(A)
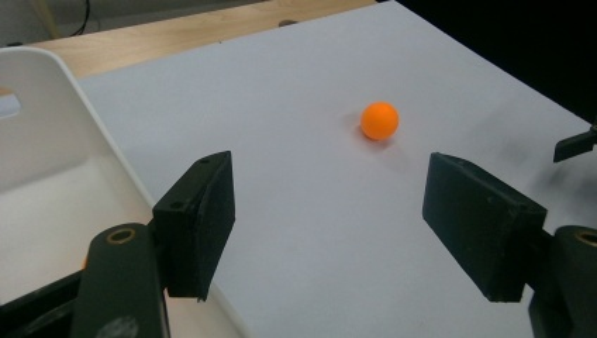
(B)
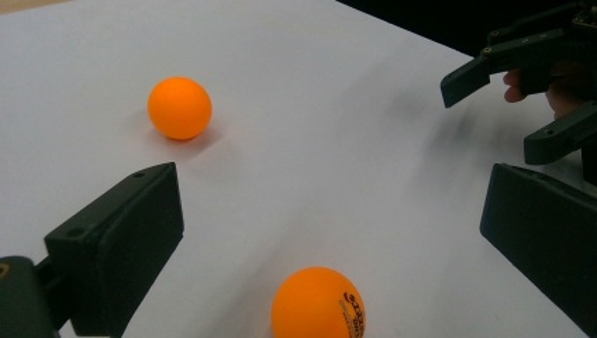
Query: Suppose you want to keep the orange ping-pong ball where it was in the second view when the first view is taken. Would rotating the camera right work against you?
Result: no
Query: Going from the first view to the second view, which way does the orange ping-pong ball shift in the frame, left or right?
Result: left
